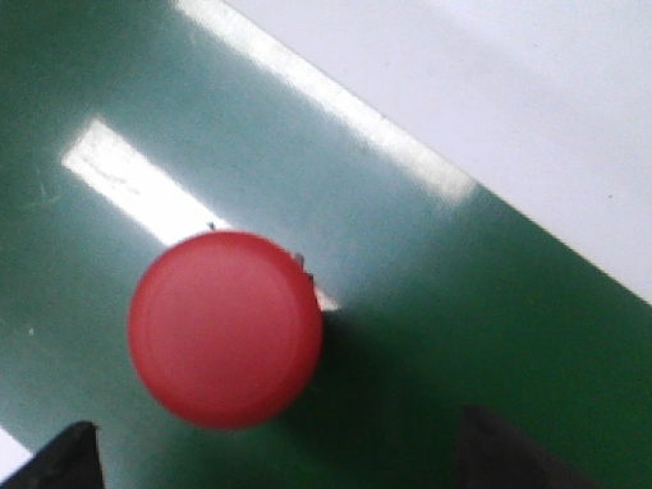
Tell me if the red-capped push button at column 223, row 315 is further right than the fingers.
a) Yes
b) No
b

